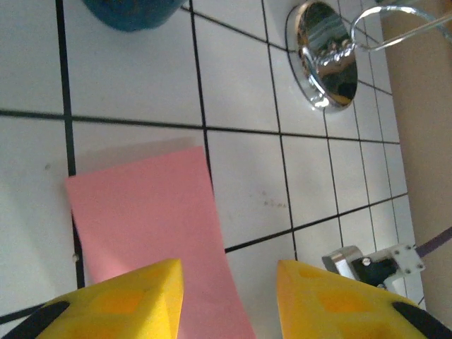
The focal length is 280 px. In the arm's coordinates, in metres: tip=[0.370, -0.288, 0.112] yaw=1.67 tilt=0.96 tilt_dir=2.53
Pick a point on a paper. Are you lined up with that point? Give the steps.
Paper: pixel (145, 219)
Spot straight below the gripper: (112, 254)
Offset right in the picture ≈ 0.019 m
Offset up in the picture ≈ 0.021 m
Picture right, in the arm's axes = (cos(yaw), sin(yaw)) = (cos(1.67), sin(1.67)) = (-0.099, 0.995)
Picture up, in the arm's axes = (-sin(yaw), cos(yaw)) = (-0.995, -0.099)
Move = offset right · picture right + offset up · picture up = 0.019 · (-0.099, 0.995) + 0.021 · (-0.995, -0.099) = (-0.023, 0.017) m
Goal = tip + move = (0.370, -0.288) + (-0.023, 0.017) = (0.347, -0.271) m
Distance to move = √((-0.023)² + 0.017²) = 0.029 m
Lined up (within 0.02 m)? 0.029 ≥ 0.02, so no
